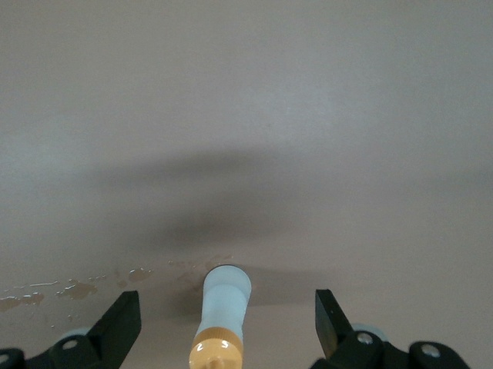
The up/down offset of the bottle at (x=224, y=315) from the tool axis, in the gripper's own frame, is 11 cm down.
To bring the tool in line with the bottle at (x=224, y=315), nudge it left.
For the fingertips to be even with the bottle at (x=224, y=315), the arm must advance 16 cm.
